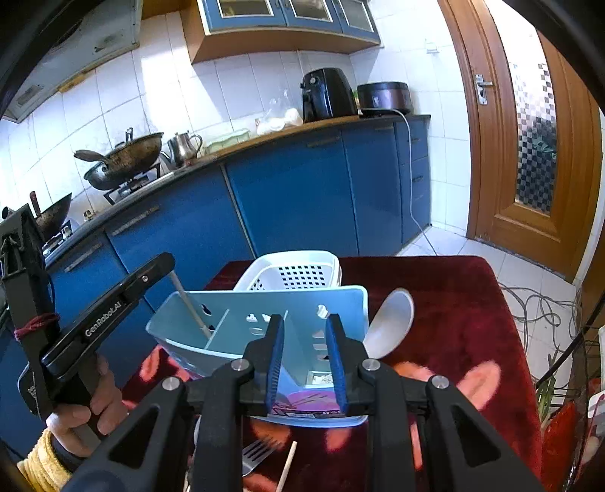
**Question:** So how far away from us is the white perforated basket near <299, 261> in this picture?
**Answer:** 328 millimetres

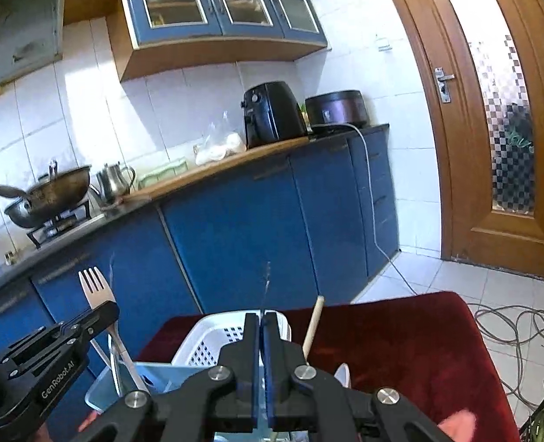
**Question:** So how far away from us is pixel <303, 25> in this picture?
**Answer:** 1191 millimetres

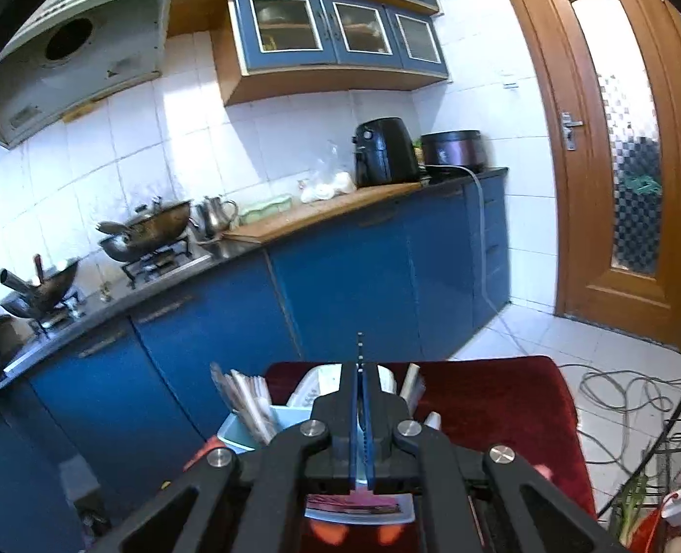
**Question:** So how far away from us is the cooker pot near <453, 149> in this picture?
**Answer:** 1227 millimetres

